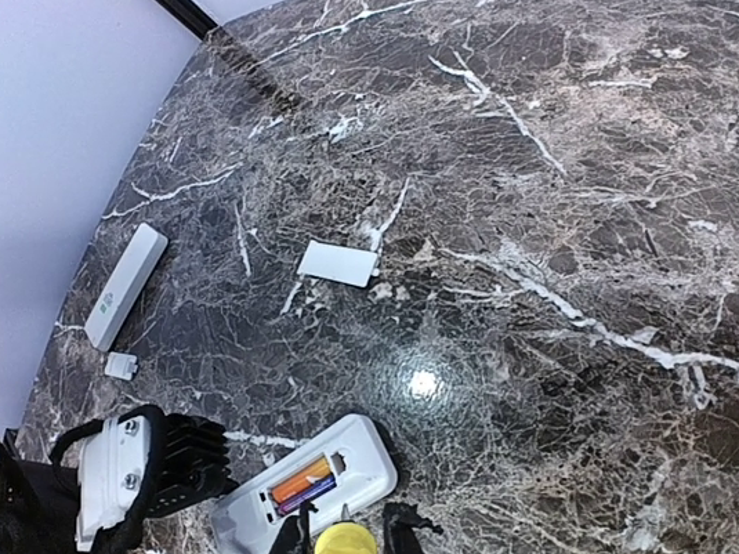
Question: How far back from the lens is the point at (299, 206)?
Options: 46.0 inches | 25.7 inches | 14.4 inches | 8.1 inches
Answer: 14.4 inches

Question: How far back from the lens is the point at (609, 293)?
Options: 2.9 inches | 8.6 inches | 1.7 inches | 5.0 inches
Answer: 8.6 inches

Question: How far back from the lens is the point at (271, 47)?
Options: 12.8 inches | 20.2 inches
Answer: 20.2 inches

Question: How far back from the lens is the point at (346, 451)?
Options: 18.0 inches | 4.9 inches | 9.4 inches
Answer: 9.4 inches

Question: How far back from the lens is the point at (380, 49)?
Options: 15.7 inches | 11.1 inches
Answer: 15.7 inches

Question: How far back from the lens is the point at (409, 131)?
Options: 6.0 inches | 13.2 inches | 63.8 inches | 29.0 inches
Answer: 13.2 inches

